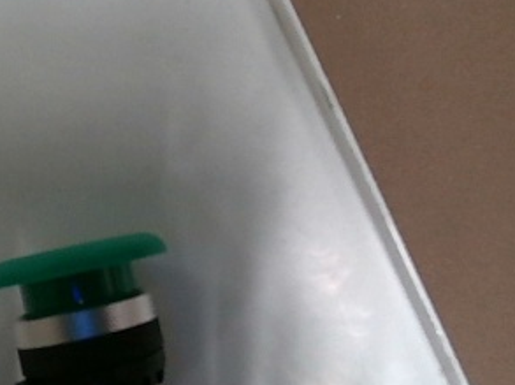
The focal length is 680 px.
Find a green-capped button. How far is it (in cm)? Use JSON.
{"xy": [83, 275], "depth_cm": 13.6}
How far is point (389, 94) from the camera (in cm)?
22.8
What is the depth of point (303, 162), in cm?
16.0
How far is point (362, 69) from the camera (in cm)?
22.9
